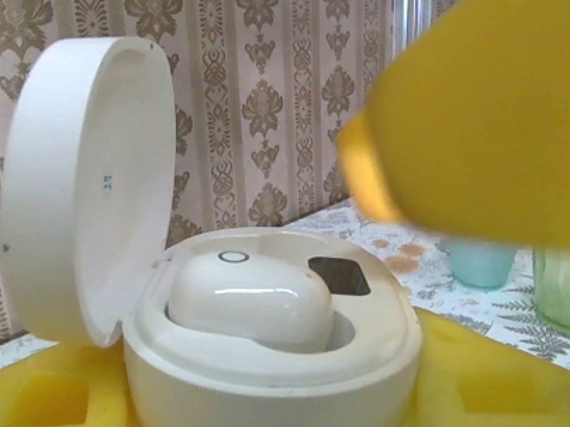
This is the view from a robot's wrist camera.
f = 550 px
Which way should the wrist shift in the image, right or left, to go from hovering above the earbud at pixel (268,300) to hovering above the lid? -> left
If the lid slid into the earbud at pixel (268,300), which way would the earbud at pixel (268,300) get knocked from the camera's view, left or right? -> right
